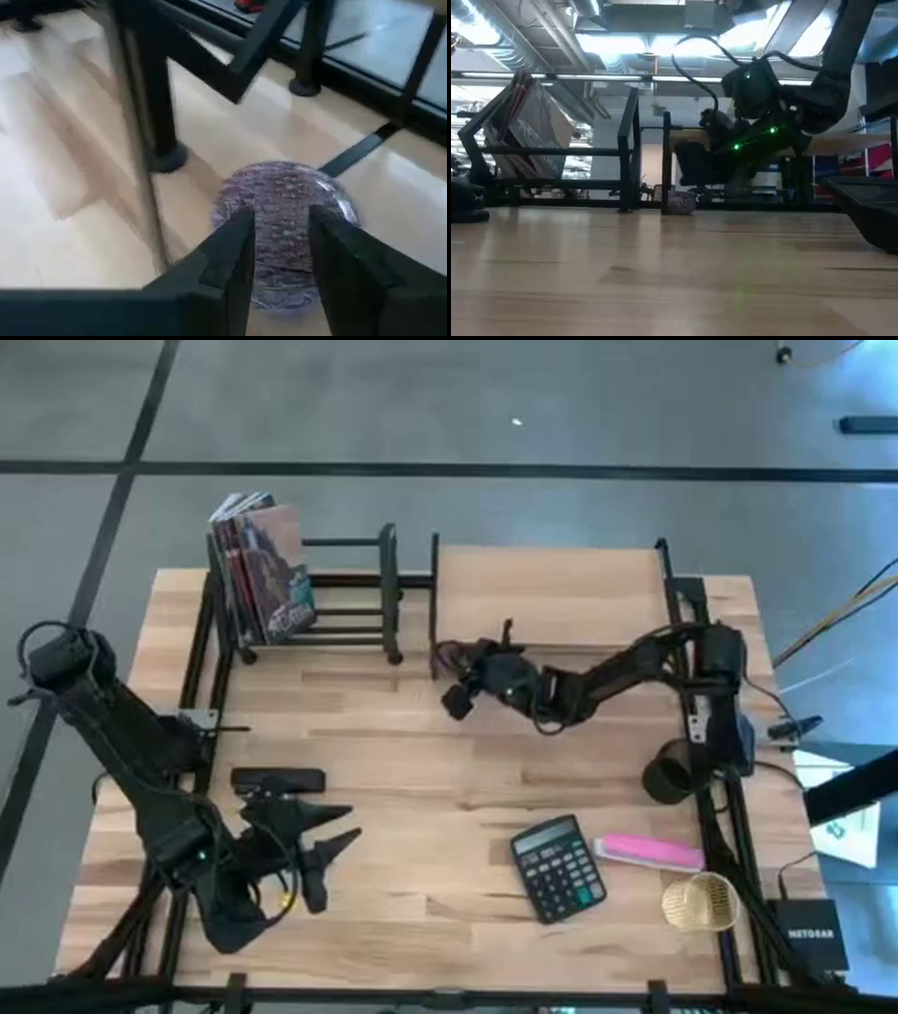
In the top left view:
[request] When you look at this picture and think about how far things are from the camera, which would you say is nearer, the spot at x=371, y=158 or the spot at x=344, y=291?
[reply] The spot at x=344, y=291
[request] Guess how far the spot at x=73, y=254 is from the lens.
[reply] Roughly 6.4 inches
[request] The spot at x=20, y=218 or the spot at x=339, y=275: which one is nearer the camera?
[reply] The spot at x=339, y=275
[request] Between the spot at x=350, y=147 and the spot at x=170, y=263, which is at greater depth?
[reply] The spot at x=350, y=147
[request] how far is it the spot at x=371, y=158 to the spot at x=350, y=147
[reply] Roughly 0.6 inches
